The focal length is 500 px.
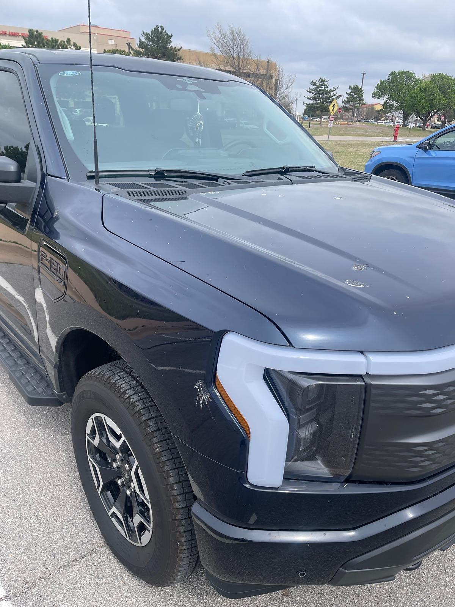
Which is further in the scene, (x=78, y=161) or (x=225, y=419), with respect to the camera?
(x=78, y=161)

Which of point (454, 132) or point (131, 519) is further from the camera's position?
point (454, 132)

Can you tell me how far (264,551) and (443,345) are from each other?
724mm

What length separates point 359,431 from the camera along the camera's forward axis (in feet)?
4.20

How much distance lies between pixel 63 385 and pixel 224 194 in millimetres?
1122

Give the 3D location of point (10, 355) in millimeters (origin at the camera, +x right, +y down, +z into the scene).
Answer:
(-1250, 300, 2887)

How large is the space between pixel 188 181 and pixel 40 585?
71.2 inches

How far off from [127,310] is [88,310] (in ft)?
0.90

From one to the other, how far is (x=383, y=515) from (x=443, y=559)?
1.03m

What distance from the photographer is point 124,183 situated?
2.22 m

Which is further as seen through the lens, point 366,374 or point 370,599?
point 370,599

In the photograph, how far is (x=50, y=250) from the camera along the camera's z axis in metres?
2.08

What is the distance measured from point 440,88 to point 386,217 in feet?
279

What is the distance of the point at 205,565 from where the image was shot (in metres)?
1.48

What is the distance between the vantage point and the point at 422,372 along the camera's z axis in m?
1.25

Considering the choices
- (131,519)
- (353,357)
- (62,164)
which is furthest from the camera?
(62,164)

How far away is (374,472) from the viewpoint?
4.33 feet

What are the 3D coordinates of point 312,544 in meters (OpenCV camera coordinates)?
(0.22, 0.63, 1.32)

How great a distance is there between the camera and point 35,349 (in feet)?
8.17

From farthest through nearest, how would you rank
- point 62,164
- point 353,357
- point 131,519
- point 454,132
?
point 454,132, point 62,164, point 131,519, point 353,357

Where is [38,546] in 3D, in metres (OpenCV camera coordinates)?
(-0.80, 1.02, 2.11)

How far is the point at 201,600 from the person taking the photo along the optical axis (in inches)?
74.2

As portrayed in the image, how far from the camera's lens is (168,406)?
4.90 ft
